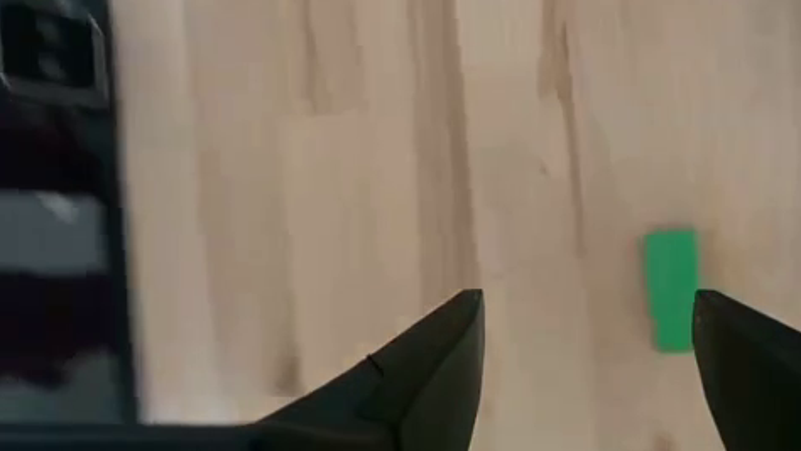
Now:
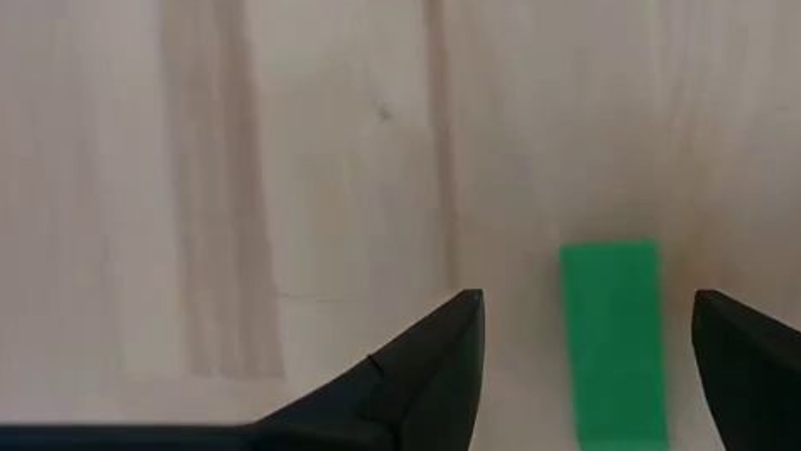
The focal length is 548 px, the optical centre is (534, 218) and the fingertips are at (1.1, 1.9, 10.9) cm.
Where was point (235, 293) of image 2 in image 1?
[454, 278]
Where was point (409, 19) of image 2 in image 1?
[557, 123]
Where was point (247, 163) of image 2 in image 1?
[463, 204]
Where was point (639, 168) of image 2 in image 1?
[681, 196]
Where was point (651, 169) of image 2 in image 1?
[688, 196]
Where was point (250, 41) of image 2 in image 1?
[467, 142]
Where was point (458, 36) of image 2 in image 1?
[584, 130]
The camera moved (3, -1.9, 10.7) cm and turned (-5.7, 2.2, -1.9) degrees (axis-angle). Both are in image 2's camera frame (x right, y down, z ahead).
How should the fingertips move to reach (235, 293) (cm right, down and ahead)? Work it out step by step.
Same point in image 1: (454, 278)
Lens distortion: small
With the camera's turn undone = (454, 278) rotated by (5.7, -2.2, 1.9) degrees = (432, 220)
Parallax in x = 432 - 235 = 197 px
Pixels from centre = 432 - 534 = -102 px
Depth = (focal length * move right - pixels from centre * move ahead) / parallax = (548 * 3 - (-102) * 10.7) / 197 = (1644 - (-1091.4)) / 197 = 2735.4 / 197 = 13.9 cm
Right of the camera = (x - centre x) * depth / focal length = (235 - 534) * 13.9 / 548 = -7.6 cm
Down from the camera = (y - centre y) * depth / focal length = (293 - 218) * 13.9 / 548 = 1.9 cm
From the fingertips = (right, down, depth) - fingertips = (-7.6, 1.9, 13.9) - (1.1, 1.9, 10.9) = (-8.7, 0.0, 3.0) cm
Is that point where the fingertips would close? no
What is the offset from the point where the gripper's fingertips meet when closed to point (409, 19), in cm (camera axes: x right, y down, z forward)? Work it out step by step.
Same point in image 1: (557, 123)
Lens distortion: small
With the camera's turn undone = (557, 123) rotated by (5.7, -2.2, 1.9) degrees = (540, 66)
Parallax in x = 540 - 409 = 131 px
Pixels from centre = 540 - 534 = 6 px
Depth = (focal length * move right - pixels from centre * move ahead) / parallax = (548 * 3 - 6 * 10.7) / 131 = (1644 - 64.2) / 131 = 1579.8 / 131 = 12.1 cm
Right of the camera = (x - centre x) * depth / focal length = (409 - 534) * 12.1 / 548 = -2.8 cm
Down from the camera = (y - centre y) * depth / focal length = (19 - 218) * 12.1 / 548 = -4.4 cm
From the fingertips = (right, down, depth) - fingertips = (-2.8, -4.4, 12.1) - (1.1, 1.9, 10.9) = (-3.9, -6.3, 1.2) cm
Is that point where the fingertips would close? no
